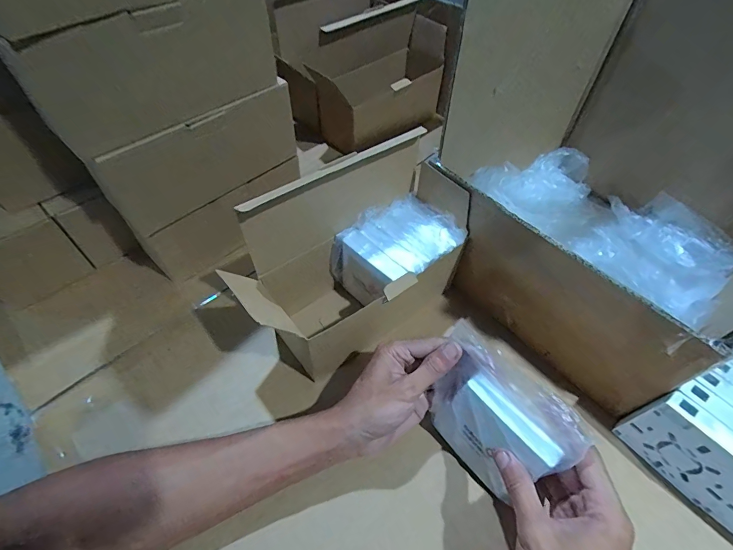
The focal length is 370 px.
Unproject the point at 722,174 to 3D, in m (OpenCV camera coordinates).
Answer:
(0.441, -0.124, 0.463)

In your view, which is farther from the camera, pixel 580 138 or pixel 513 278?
pixel 580 138

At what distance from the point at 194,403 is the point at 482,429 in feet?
0.950

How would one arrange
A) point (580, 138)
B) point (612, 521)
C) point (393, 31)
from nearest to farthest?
point (612, 521) → point (580, 138) → point (393, 31)

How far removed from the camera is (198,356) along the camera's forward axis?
423 millimetres

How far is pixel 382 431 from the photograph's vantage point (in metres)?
0.316

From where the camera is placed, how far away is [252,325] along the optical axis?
0.442 m

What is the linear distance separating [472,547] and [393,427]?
0.412 ft

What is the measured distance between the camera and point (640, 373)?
0.336 m

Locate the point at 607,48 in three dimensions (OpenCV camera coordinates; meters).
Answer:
(0.302, -0.284, 0.468)

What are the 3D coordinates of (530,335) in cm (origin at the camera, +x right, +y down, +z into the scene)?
(18.8, 6.9, 42.8)

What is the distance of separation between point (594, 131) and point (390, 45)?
369mm

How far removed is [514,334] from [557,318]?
0.069 meters

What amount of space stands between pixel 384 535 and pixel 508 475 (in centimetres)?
12.1

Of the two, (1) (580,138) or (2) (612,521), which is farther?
(1) (580,138)

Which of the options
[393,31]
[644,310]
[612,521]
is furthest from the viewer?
[393,31]

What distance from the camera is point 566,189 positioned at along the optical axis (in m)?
0.574

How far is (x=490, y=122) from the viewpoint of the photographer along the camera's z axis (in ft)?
1.393

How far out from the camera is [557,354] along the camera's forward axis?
411 millimetres

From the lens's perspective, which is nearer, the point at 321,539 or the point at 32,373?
the point at 321,539

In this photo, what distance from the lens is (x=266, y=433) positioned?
317 mm

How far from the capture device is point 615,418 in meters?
0.384

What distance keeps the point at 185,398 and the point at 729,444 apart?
49.3 centimetres
